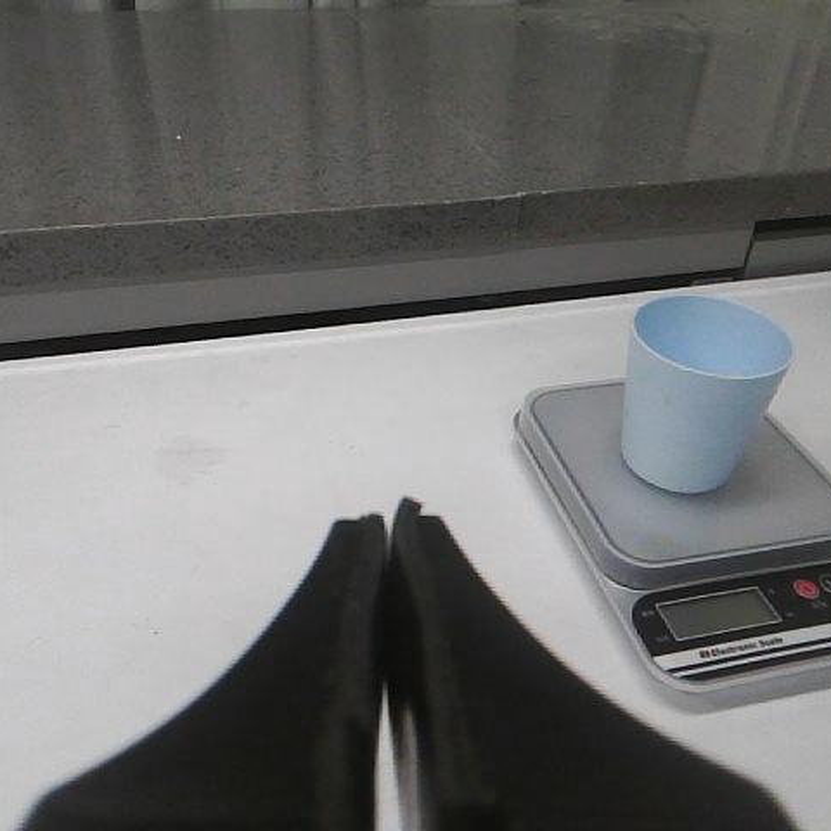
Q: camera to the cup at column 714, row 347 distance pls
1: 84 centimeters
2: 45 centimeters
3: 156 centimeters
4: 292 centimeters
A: 2
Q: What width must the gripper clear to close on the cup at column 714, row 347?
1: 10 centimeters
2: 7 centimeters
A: 2
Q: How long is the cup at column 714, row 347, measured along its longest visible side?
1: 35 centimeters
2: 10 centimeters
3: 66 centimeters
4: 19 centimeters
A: 2
